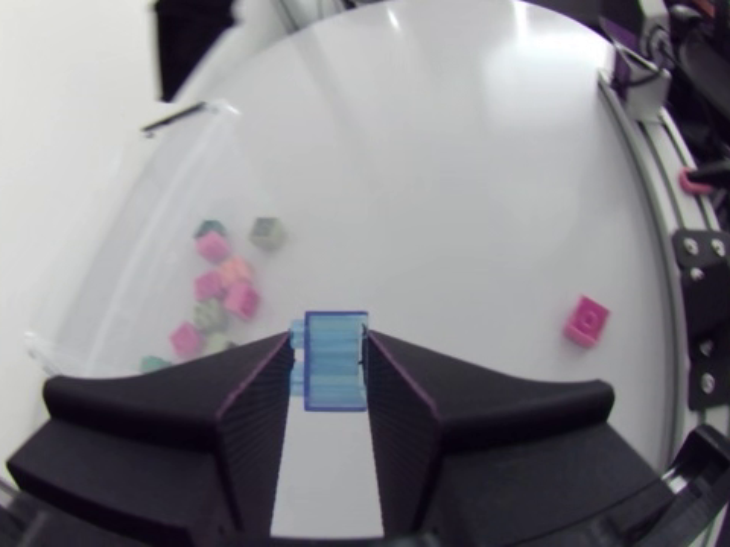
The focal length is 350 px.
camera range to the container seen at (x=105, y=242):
12.1 inches.
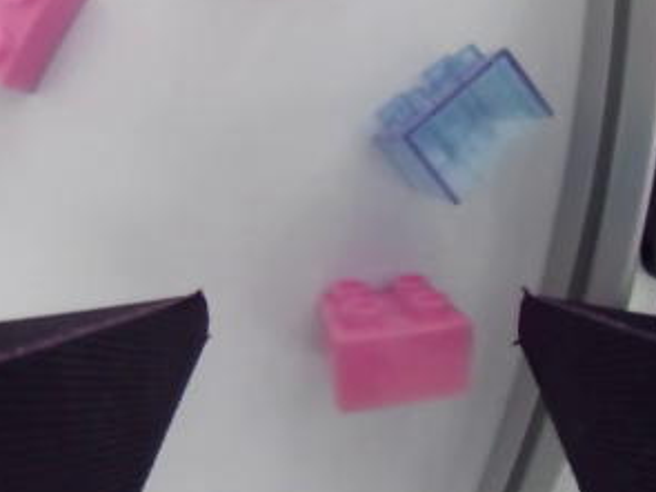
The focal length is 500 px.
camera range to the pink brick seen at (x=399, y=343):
4.2 inches.
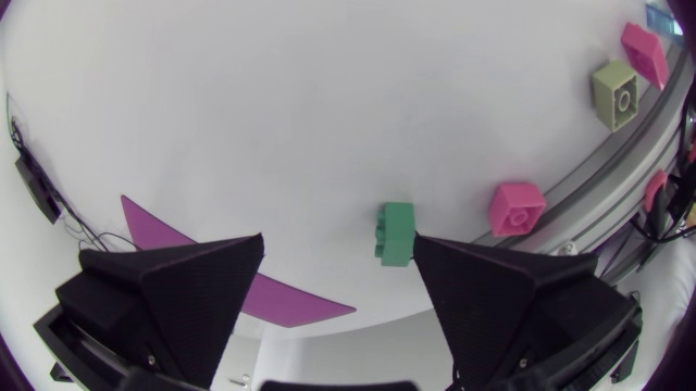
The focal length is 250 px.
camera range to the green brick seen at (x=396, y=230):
5.7 inches.
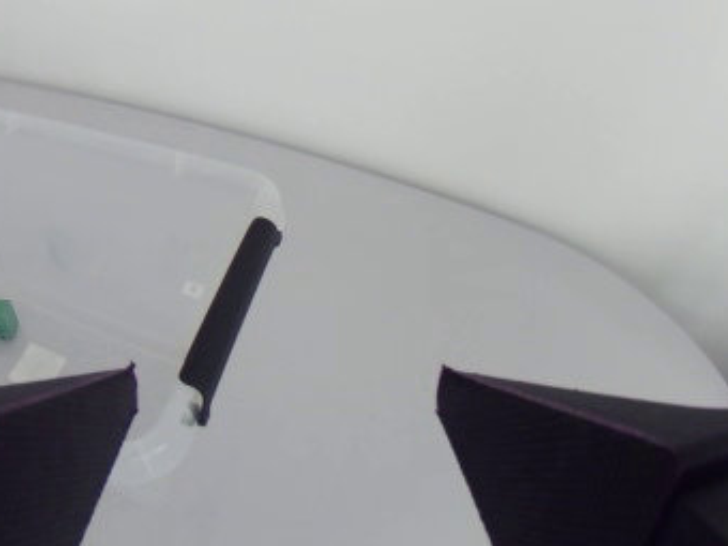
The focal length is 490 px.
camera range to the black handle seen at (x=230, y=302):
8.4 inches.
